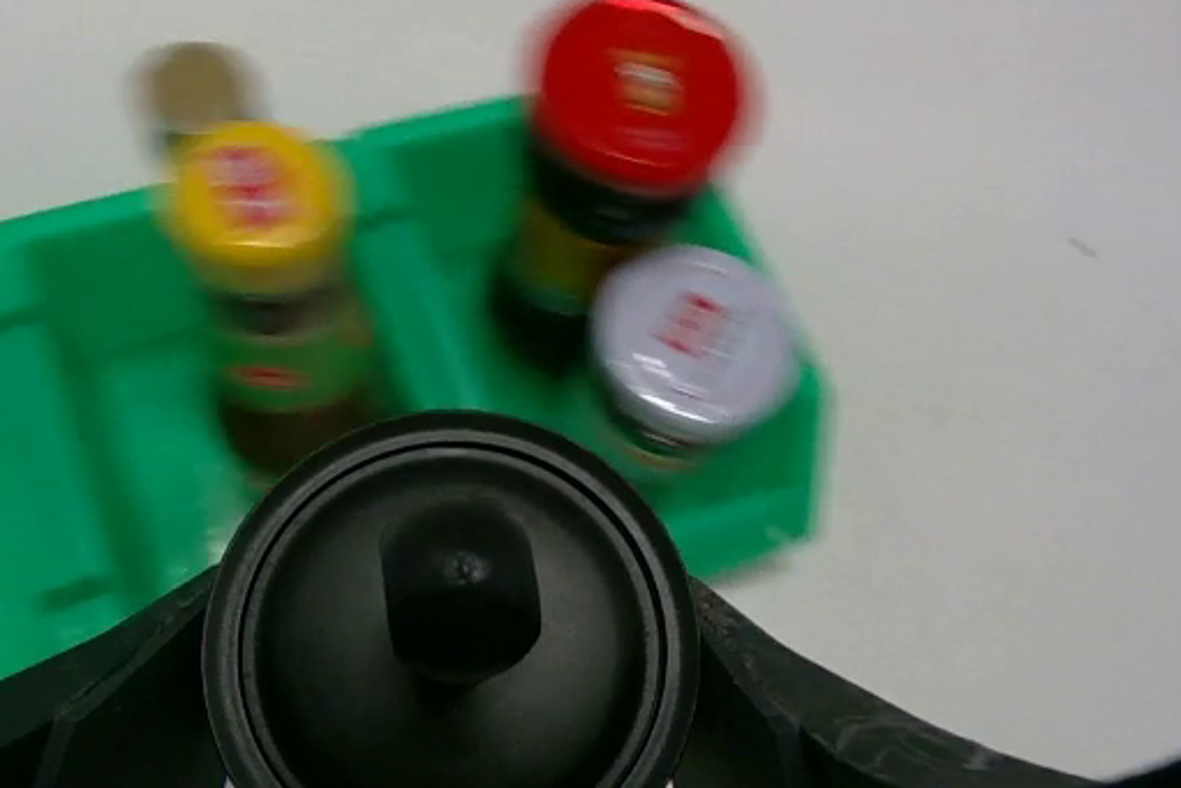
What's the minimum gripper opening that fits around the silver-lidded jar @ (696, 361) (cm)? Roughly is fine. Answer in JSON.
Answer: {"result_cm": 6}
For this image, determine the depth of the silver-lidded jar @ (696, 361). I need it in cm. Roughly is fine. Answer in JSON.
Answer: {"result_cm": 27}
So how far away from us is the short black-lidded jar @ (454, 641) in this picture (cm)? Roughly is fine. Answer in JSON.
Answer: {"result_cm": 9}
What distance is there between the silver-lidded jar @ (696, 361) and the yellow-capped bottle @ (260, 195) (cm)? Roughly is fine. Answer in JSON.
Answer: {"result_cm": 15}
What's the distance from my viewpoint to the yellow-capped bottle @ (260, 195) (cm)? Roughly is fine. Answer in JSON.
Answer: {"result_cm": 17}
